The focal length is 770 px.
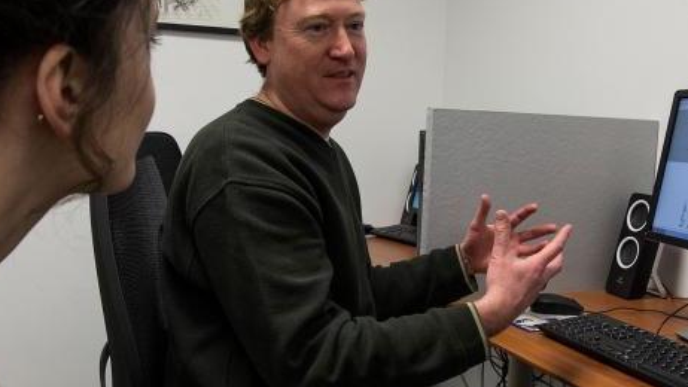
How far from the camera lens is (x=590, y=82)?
2140 mm

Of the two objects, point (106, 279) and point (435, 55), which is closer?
point (106, 279)

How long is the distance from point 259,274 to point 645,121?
117cm

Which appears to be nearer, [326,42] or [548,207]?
[326,42]

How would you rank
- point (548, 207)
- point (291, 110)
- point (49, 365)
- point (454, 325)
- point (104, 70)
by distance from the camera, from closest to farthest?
point (104, 70), point (454, 325), point (291, 110), point (548, 207), point (49, 365)

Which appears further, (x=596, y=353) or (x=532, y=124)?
(x=532, y=124)

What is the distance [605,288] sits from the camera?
1.85 metres

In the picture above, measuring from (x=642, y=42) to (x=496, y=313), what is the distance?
3.49 ft

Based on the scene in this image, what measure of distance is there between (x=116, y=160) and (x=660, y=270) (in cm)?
150

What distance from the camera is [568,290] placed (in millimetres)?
1819

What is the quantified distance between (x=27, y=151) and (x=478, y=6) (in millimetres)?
2237

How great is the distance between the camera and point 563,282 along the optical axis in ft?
5.96

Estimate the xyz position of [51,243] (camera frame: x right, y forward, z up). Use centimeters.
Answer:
(-93, 256, -16)

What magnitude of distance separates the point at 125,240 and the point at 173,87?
1.37 metres

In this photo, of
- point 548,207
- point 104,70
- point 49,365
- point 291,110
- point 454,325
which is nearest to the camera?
point 104,70

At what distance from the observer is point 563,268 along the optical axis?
1800 mm

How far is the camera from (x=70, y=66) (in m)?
0.68

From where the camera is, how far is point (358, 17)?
155 cm

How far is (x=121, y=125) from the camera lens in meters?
0.79

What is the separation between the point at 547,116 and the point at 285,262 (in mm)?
859

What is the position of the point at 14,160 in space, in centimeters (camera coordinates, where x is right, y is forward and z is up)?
(-28, 68, 3)

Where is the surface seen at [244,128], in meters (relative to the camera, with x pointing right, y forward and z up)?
(-0.16, 1.29, 0.11)

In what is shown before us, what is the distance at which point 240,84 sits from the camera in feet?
8.81
